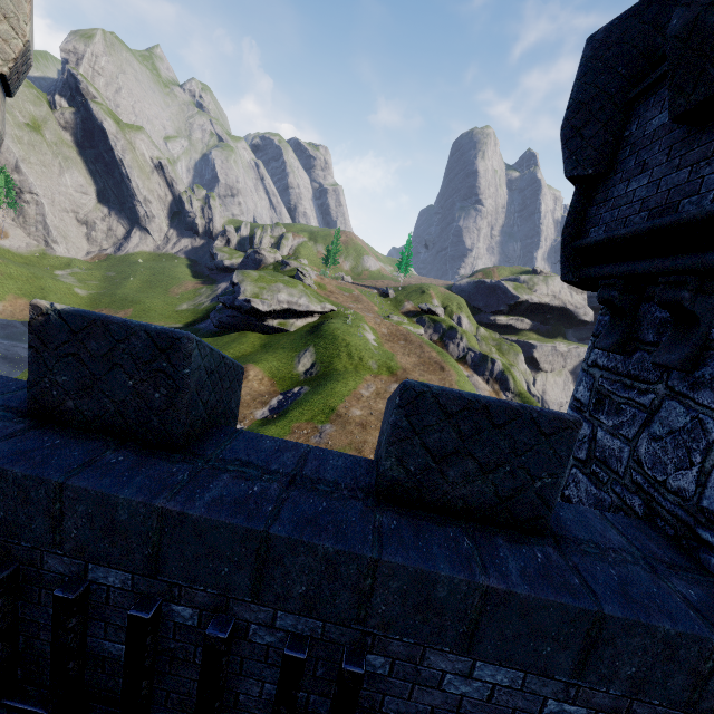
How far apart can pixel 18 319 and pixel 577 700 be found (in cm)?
6872

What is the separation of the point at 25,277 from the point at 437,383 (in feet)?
215

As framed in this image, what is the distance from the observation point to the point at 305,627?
7.73 ft

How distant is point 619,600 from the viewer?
7.39ft

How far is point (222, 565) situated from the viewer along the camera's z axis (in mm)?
2322

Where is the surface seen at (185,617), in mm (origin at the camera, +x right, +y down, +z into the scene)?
(-1164, 1770, 2426)

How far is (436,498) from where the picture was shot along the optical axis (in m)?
2.79

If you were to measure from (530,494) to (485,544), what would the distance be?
53cm

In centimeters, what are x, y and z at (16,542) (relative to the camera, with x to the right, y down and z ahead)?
(-233, 127, 244)

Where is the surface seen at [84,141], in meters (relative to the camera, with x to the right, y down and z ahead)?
(-60.07, -47.54, 78.62)

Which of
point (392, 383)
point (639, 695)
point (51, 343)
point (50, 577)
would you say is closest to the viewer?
point (639, 695)

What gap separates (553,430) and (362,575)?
5.51ft

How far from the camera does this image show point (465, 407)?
104 inches

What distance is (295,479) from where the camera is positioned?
2.88 metres

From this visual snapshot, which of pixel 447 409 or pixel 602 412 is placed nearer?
pixel 447 409

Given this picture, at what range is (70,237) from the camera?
238ft

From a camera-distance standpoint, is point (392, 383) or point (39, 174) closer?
point (392, 383)

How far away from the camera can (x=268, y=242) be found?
76.4 m

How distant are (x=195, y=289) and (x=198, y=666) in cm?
7323

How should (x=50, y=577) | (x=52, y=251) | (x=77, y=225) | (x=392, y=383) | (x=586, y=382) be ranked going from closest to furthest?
(x=50, y=577)
(x=586, y=382)
(x=392, y=383)
(x=52, y=251)
(x=77, y=225)

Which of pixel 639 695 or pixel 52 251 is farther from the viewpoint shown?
pixel 52 251

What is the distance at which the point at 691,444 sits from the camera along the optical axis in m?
3.15

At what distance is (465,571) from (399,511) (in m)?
0.62
